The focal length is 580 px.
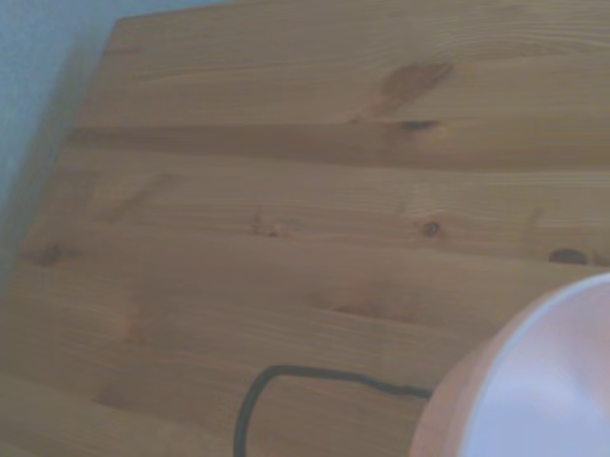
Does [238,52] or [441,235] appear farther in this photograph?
[238,52]

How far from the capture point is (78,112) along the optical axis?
1.934 feet

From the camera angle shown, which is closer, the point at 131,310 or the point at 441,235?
the point at 441,235

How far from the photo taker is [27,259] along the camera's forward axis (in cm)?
53.2

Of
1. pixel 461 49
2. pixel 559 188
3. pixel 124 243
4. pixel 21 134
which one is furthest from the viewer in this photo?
pixel 21 134

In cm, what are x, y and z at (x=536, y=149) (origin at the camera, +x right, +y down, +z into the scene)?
(14.1, -5.0, 35.9)

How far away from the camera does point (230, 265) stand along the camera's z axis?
0.428 metres

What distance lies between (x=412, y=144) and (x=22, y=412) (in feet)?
1.178

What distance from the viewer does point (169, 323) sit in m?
0.432

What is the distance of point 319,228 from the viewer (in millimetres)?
406

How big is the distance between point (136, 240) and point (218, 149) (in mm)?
101

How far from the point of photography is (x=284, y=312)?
1.285 ft

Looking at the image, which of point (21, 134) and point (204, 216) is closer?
point (204, 216)

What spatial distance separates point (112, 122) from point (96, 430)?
284 millimetres

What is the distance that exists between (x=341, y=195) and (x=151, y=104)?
0.767 ft

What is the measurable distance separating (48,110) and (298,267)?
42.4 cm

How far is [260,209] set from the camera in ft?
1.433

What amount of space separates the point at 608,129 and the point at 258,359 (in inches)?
10.04

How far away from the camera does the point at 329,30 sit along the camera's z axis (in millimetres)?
478

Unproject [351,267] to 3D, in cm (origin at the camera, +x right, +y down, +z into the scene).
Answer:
(3.2, 2.3, 38.3)

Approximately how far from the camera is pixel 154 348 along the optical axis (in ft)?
1.403

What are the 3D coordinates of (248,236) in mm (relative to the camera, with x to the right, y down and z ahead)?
(-40, 4, 432)

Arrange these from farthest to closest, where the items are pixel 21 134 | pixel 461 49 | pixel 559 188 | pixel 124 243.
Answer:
pixel 21 134 → pixel 124 243 → pixel 461 49 → pixel 559 188
